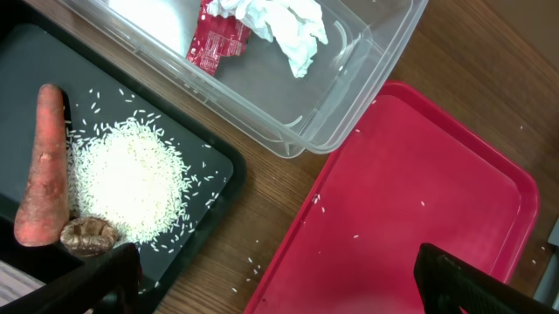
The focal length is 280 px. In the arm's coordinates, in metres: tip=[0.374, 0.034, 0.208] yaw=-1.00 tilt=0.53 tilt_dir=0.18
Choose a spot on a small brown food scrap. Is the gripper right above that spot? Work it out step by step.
Small brown food scrap: at (88, 236)
Spot straight below the gripper: (236, 194)
Error right in the image ≈ -0.133 m
Error up in the image ≈ -0.033 m
Image right, in the arm's axes = (cos(yaw), sin(yaw)) = (cos(-1.00), sin(-1.00)) = (0.540, -0.841)
Image up, in the arm's axes = (-sin(yaw), cos(yaw)) = (0.841, 0.540)
Move = error right * image right + error up * image up = -0.133 * (0.540, -0.841) + (-0.033) * (0.841, 0.540) = (-0.100, 0.094) m
Goal = tip + move = (0.374, 0.034) + (-0.100, 0.094) = (0.274, 0.128) m
Distance to move = sqrt((-0.100)^2 + 0.094^2) = 0.137 m
Lined up (within 0.02 m)? 0.137 >= 0.02, so no
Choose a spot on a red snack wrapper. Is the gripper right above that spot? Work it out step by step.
Red snack wrapper: at (222, 34)
Spot straight below the gripper: (236, 194)
Error right in the image ≈ -0.017 m
Error up in the image ≈ 0.163 m
Image right, in the arm's axes = (cos(yaw), sin(yaw)) = (cos(-1.00), sin(-1.00)) = (0.540, -0.841)
Image up, in the arm's axes = (-sin(yaw), cos(yaw)) = (0.841, 0.540)
Move = error right * image right + error up * image up = -0.017 * (0.540, -0.841) + 0.163 * (0.841, 0.540) = (0.128, 0.102) m
Goal = tip + move = (0.374, 0.034) + (0.128, 0.102) = (0.502, 0.136) m
Distance to move = sqrt(0.128^2 + 0.102^2) = 0.164 m
Lined up (within 0.02 m)? 0.164 >= 0.02, so no
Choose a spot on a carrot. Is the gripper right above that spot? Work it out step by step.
Carrot: at (44, 210)
Spot straight below the gripper: (236, 194)
Error right in the image ≈ -0.165 m
Error up in the image ≈ -0.008 m
Image right, in the arm's axes = (cos(yaw), sin(yaw)) = (cos(-1.00), sin(-1.00)) = (0.540, -0.841)
Image up, in the arm's axes = (-sin(yaw), cos(yaw)) = (0.841, 0.540)
Move = error right * image right + error up * image up = -0.165 * (0.540, -0.841) + (-0.008) * (0.841, 0.540) = (-0.096, 0.134) m
Goal = tip + move = (0.374, 0.034) + (-0.096, 0.134) = (0.278, 0.168) m
Distance to move = sqrt((-0.096)^2 + 0.134^2) = 0.165 m
Lined up (within 0.02 m)? 0.165 >= 0.02, so no
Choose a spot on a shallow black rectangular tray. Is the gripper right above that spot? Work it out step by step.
Shallow black rectangular tray: at (45, 57)
Spot straight below the gripper: (236, 194)
Error right in the image ≈ -0.183 m
Error up in the image ≈ 0.134 m
Image right, in the arm's axes = (cos(yaw), sin(yaw)) = (cos(-1.00), sin(-1.00)) = (0.540, -0.841)
Image up, in the arm's axes = (-sin(yaw), cos(yaw)) = (0.841, 0.540)
Move = error right * image right + error up * image up = -0.183 * (0.540, -0.841) + 0.134 * (0.841, 0.540) = (0.014, 0.226) m
Goal = tip + move = (0.374, 0.034) + (0.014, 0.226) = (0.388, 0.260) m
Distance to move = sqrt(0.014^2 + 0.226^2) = 0.226 m
Lined up (within 0.02 m)? 0.226 >= 0.02, so no
